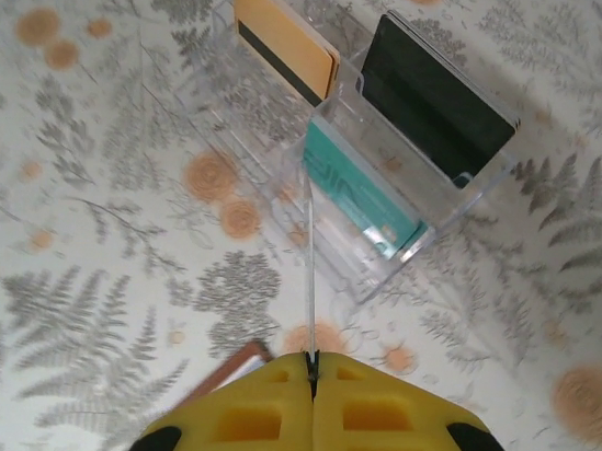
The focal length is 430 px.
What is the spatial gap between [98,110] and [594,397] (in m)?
0.405

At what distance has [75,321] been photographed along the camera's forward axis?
0.962 ft

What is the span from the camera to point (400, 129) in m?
0.239

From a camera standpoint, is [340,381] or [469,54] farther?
[469,54]

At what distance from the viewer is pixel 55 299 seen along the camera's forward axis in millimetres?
298

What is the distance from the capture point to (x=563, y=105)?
1.053ft

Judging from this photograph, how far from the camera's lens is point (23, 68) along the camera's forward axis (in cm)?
35.4

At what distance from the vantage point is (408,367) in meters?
0.274

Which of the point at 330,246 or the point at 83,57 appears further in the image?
the point at 83,57

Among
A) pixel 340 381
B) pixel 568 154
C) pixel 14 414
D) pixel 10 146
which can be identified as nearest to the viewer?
pixel 340 381

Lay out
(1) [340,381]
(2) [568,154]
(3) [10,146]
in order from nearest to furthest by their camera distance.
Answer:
(1) [340,381]
(2) [568,154]
(3) [10,146]

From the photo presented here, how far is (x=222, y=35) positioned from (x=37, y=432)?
1.042 feet

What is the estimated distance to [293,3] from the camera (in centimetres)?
35.9

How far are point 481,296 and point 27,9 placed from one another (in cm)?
44.2

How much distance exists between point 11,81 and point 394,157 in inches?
12.53

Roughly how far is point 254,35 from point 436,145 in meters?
0.138

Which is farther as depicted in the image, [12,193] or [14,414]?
[12,193]

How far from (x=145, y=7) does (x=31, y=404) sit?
0.320 meters

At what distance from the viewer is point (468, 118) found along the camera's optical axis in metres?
0.207

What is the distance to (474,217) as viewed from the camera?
300 mm

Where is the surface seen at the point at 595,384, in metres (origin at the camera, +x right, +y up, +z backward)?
(0.185, -0.100, -0.266)

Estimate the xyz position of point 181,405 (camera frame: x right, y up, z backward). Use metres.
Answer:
(-0.076, -0.115, -0.275)

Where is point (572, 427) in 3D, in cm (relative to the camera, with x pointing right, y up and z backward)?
(16.6, -12.4, -26.0)
